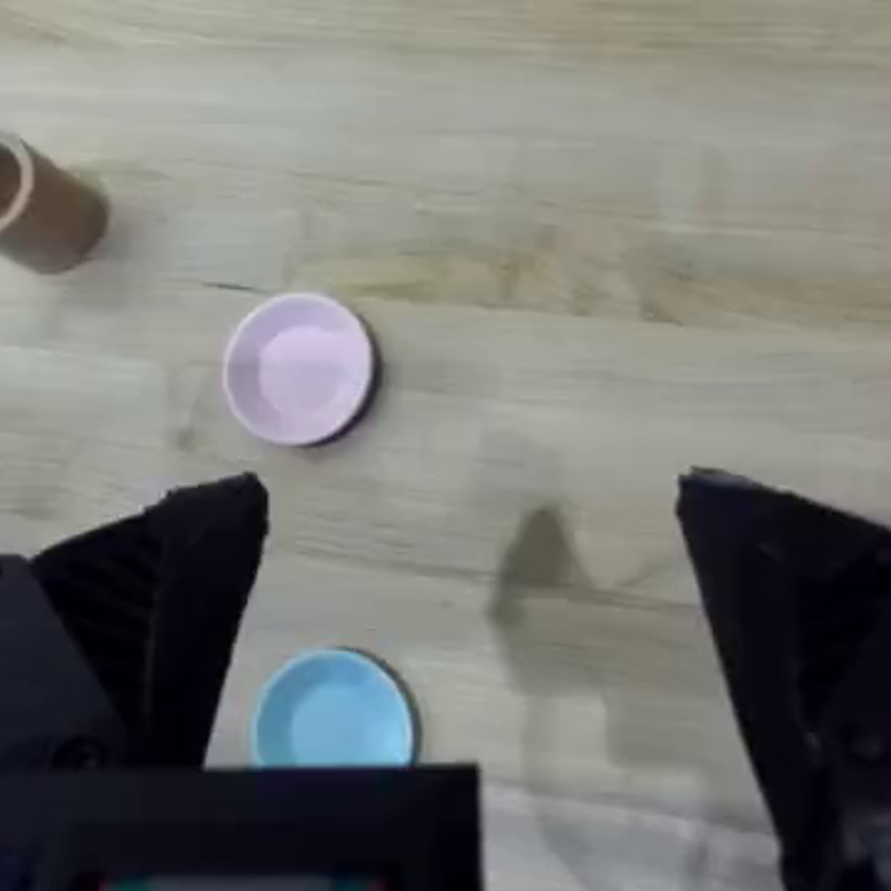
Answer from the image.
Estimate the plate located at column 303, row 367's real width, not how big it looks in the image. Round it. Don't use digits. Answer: eight centimetres
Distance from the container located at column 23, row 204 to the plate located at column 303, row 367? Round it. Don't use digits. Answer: sixteen centimetres
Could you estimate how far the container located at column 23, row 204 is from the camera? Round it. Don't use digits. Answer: forty-five centimetres
